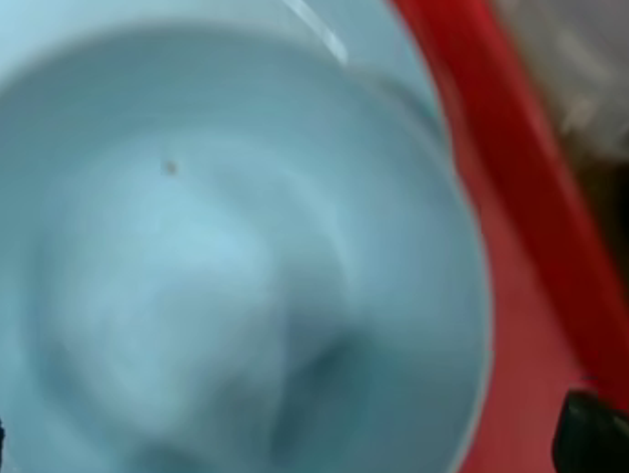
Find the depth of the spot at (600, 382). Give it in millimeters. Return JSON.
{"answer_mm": 187}
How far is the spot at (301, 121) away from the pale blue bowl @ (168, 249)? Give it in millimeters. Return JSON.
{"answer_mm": 51}
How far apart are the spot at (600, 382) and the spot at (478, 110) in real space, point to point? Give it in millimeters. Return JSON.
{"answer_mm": 91}
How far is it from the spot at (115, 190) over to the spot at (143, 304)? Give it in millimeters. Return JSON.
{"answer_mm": 31}
